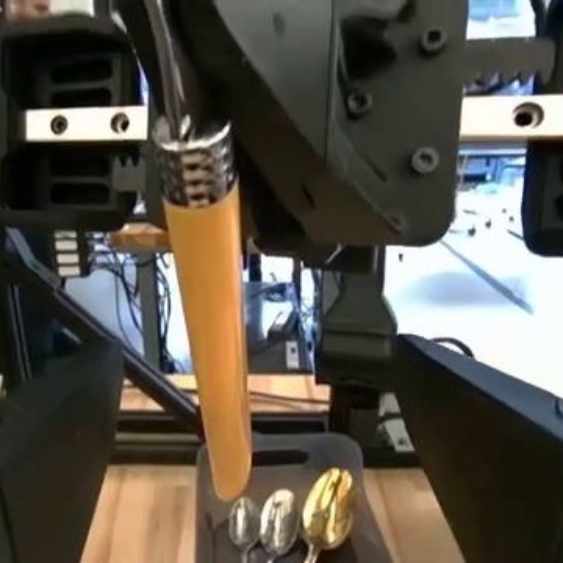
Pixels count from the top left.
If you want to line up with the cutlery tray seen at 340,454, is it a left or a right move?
right
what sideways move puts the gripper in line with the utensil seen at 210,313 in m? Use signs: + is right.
-0.012
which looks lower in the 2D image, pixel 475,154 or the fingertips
the fingertips
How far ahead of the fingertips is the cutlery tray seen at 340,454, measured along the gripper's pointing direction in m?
0.275
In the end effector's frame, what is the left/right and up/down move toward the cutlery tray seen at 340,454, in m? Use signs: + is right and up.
[+0.095, -0.251]
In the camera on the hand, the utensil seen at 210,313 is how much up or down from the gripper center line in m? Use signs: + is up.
+0.022
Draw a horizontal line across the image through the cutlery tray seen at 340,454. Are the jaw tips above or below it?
above
